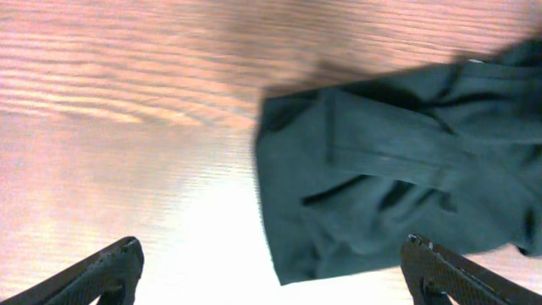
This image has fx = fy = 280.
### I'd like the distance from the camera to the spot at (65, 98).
~271 mm

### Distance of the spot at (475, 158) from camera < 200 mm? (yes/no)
no

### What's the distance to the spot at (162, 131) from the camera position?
~276 mm

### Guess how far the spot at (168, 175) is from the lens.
~280 mm

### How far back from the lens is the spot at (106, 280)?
~75 mm

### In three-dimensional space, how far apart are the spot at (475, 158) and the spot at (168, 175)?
~311 mm

